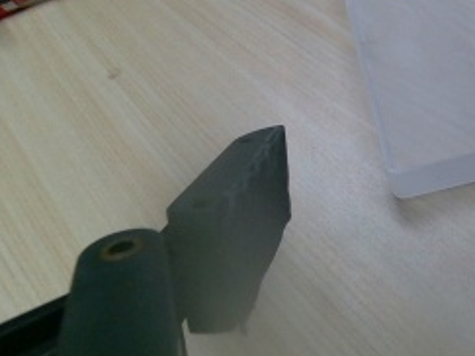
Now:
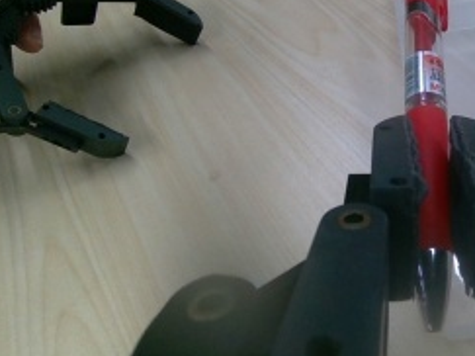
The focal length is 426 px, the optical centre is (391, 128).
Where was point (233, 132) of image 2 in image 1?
[135, 27]
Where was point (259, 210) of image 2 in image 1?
[169, 100]
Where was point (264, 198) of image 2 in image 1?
[176, 88]
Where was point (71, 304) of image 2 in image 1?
out of view
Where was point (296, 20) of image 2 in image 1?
out of view
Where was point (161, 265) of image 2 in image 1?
[49, 170]
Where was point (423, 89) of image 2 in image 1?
moved
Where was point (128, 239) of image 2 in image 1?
[4, 149]
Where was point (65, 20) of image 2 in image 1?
out of view
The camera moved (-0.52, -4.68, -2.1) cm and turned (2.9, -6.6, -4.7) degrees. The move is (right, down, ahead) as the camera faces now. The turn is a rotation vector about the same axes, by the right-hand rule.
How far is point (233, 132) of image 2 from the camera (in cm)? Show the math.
In image 1: (135, 27)
Lens distortion: small
With the camera's turn undone = (135, 27) rotated by (-2.9, 6.6, 4.7) degrees = (208, 37)
Parallax in y = 37 - 132 = -95 px
Pixels from centre = 37 - 128 = -91 px
Depth = (focal length * move down - pixels from centre * move ahead) / parallax = (426 * (-4.68) - (-91) * (-2.1)) / (-95) = (-1993.68 - 191.1) / (-95) = -2184.78 / (-95) = 23.0 cm
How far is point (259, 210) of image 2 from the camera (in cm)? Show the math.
In image 1: (169, 100)
Lens distortion: small
With the camera's turn undone = (169, 100) rotated by (-2.9, 6.6, 4.7) degrees = (231, 107)
Parallax in y = 107 - 210 = -103 px
Pixels from centre = 107 - 128 = -21 px
Depth = (focal length * move down - pixels from centre * move ahead) / parallax = (426 * (-4.68) - (-21) * (-2.1)) / (-103) = (-1993.68 - 44.1) / (-103) = -2037.78 / (-103) = 19.8 cm
